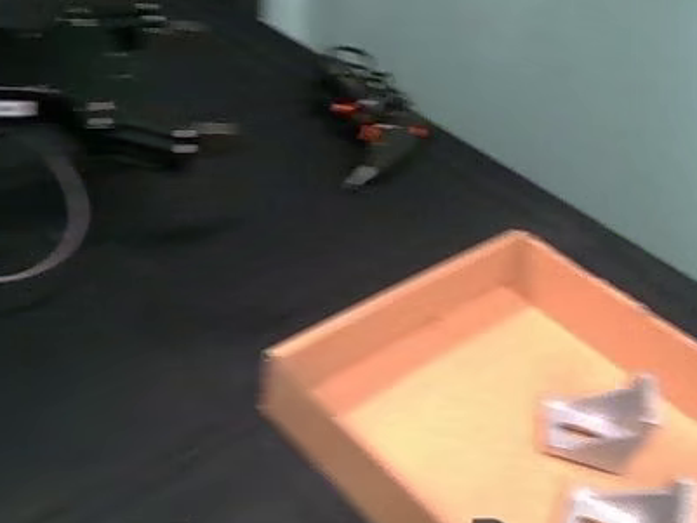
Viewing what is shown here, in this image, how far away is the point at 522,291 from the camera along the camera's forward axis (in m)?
0.449

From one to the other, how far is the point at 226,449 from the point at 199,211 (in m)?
0.196

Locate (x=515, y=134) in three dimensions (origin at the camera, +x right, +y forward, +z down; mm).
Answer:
(209, 904, -159)

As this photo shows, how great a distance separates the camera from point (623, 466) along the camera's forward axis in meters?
0.340

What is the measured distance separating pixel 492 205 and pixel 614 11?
0.364 meters

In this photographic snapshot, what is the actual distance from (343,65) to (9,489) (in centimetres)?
42.4

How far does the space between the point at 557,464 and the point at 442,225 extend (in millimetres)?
207

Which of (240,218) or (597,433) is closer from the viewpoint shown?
(597,433)

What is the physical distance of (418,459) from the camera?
0.330 meters

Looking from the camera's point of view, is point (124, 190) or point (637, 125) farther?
point (637, 125)

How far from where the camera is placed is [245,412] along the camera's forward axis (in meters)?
0.333

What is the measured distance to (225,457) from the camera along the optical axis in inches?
12.18

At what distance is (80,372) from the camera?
1.086 ft

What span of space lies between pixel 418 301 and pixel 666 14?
0.520 meters

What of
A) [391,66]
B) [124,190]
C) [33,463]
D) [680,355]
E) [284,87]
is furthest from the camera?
[391,66]

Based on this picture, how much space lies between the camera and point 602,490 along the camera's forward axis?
13.25 inches

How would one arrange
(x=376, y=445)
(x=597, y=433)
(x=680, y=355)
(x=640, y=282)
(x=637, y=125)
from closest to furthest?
(x=376, y=445), (x=597, y=433), (x=680, y=355), (x=640, y=282), (x=637, y=125)

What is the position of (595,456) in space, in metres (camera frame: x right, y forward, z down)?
(0.120, 0.340, 0.096)

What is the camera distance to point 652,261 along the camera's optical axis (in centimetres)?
51.4

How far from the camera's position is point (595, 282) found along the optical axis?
0.413 m

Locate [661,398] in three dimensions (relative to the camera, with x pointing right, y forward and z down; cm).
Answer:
(17.7, 40.1, 7.9)

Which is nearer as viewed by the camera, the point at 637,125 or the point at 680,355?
the point at 680,355

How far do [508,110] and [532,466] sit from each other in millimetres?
642
